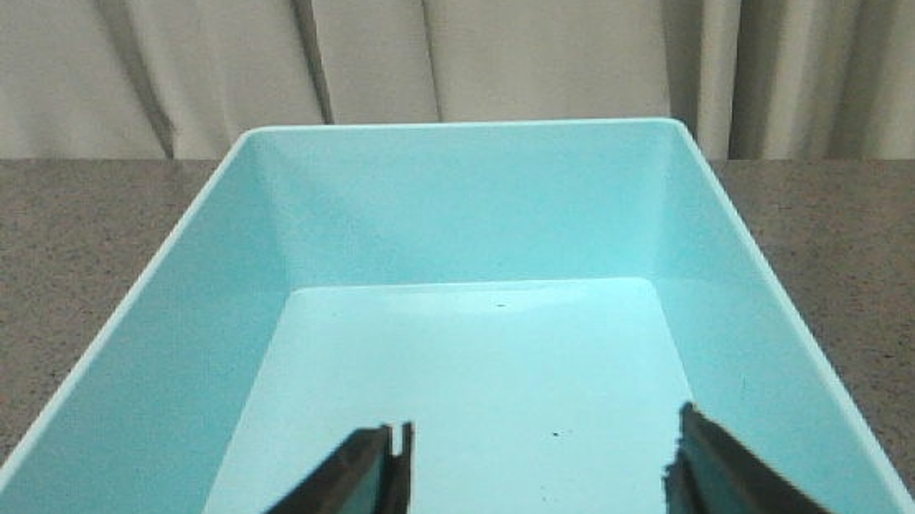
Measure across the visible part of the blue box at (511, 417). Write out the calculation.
Physical size ≈ 23.7 cm
Edges: (40, 417), (861, 417)
Apparent size = 861 − 40 = 821 px
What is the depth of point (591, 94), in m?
0.63
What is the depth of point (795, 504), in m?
0.09
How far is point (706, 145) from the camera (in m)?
0.66
